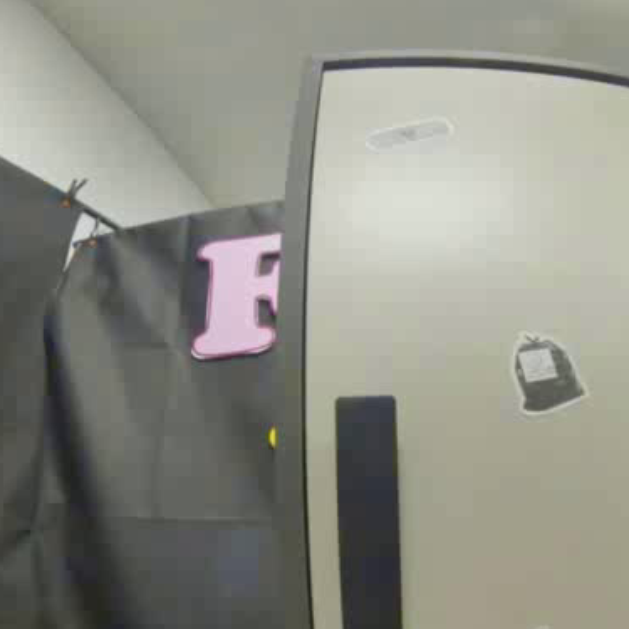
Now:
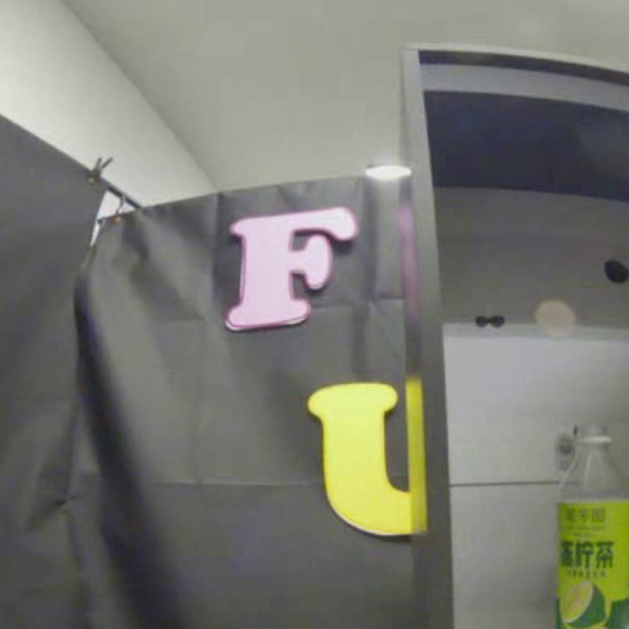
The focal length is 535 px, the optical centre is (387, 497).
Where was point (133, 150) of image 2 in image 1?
[115, 168]
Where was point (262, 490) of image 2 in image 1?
[220, 525]
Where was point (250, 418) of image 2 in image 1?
[211, 450]
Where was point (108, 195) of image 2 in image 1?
[83, 217]
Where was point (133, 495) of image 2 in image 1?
[95, 526]
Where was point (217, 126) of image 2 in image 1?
[206, 140]
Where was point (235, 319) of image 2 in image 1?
[201, 347]
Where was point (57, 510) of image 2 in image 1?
[23, 540]
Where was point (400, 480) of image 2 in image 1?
hidden
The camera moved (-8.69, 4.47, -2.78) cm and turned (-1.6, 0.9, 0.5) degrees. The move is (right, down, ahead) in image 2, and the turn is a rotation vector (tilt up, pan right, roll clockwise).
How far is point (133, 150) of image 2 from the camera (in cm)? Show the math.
In image 1: (115, 168)
Lens distortion: too large to triangulate
Estimated depth ≈ 159.8 cm
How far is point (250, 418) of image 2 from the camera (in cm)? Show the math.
In image 1: (211, 450)
Lens distortion: too large to triangulate
Estimated depth ≈ 96.3 cm
